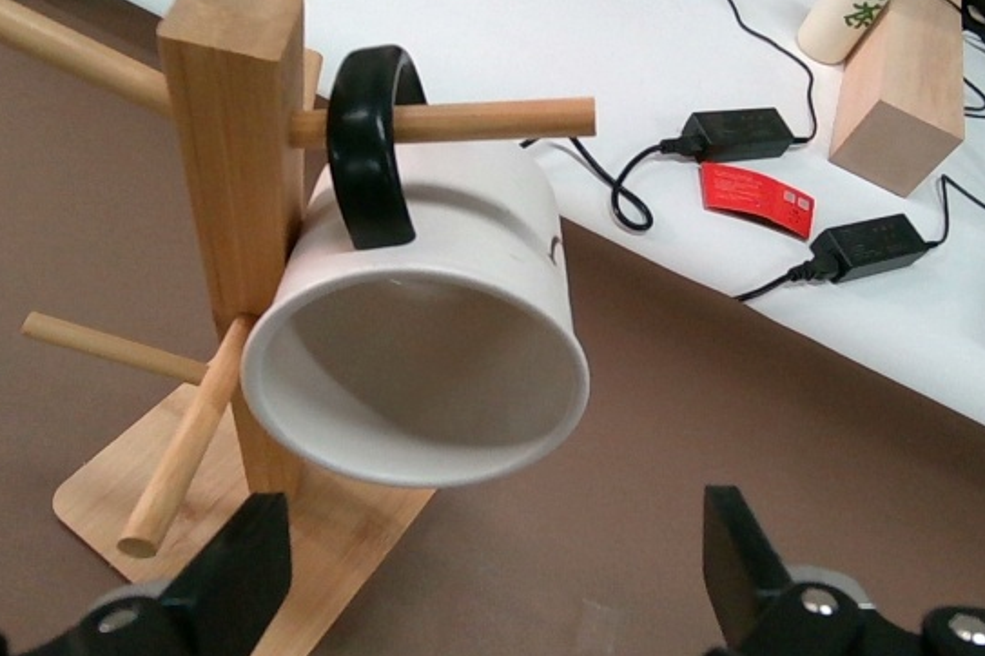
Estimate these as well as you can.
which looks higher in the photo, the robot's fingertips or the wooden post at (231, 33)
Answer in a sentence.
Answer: The wooden post at (231, 33) is higher in the photo.
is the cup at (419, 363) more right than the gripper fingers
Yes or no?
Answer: no
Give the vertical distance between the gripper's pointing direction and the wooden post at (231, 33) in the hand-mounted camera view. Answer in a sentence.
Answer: Seen from the wrist camera, the wooden post at (231, 33) sits off the gripper axis vertically, at 108 millimeters up.
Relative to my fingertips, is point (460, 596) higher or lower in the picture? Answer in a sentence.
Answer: Point (460, 596) is lower in the picture.
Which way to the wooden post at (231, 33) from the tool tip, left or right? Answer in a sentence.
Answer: The lateral correction needed for the wooden post at (231, 33) is to the left.
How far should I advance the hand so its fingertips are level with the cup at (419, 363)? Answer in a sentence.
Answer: The forward distance from the fingertips along the tool axis to the cup at (419, 363) is 79 millimeters.
